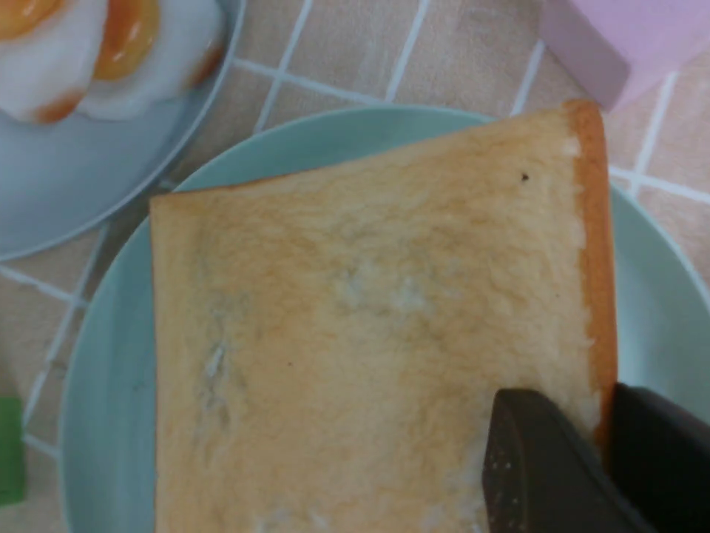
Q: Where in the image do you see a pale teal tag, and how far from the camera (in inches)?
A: not in frame
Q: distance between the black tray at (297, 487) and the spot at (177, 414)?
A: black tray not found
Q: distance the round mint-green plastic plate at (672, 296) and the spot at (617, 139)
A: 2.1 inches
